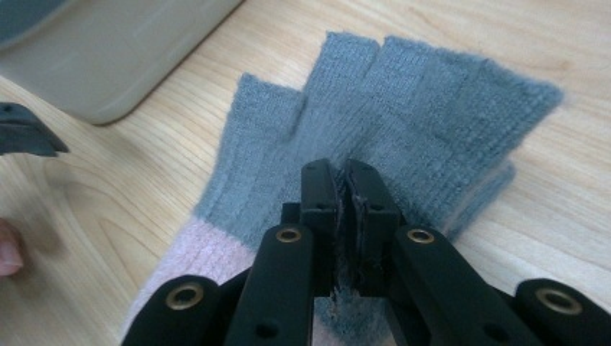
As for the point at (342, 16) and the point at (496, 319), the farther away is the point at (342, 16).
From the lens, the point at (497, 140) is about 94 mm away.
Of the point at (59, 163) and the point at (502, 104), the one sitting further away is the point at (59, 163).
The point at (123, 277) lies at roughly 163 mm from the camera.
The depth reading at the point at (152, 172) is 187 mm.
